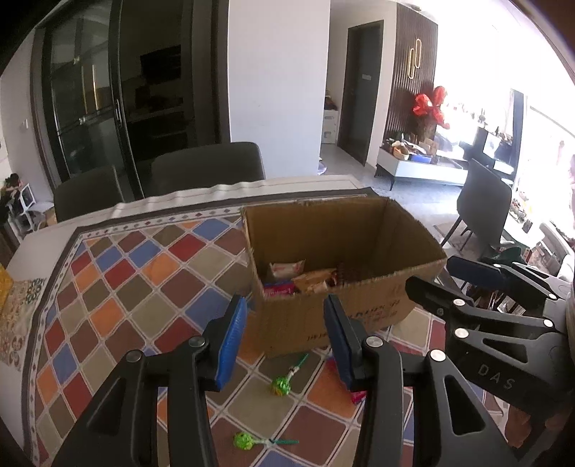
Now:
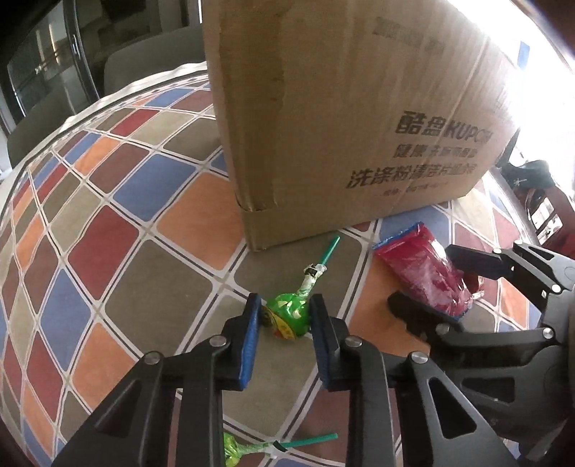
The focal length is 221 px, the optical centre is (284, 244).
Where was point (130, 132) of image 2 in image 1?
[186, 258]
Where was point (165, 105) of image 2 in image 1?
[210, 238]
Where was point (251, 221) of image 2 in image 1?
[267, 350]
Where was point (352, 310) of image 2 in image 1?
[310, 387]
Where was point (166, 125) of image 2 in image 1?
[213, 262]
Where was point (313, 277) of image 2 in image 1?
[293, 372]
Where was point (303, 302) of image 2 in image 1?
[287, 382]
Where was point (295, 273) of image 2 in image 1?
[285, 369]
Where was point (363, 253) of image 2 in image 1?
[321, 361]
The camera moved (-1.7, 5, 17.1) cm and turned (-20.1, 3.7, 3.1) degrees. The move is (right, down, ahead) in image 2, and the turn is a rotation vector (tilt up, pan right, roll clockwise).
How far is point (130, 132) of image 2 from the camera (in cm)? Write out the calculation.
In image 1: (186, 258)
Lens distortion: too large to triangulate
Depth ≈ 21.6 cm
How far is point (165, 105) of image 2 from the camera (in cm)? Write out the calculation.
In image 1: (210, 238)
Lens distortion: too large to triangulate
Depth ≈ 24.8 cm
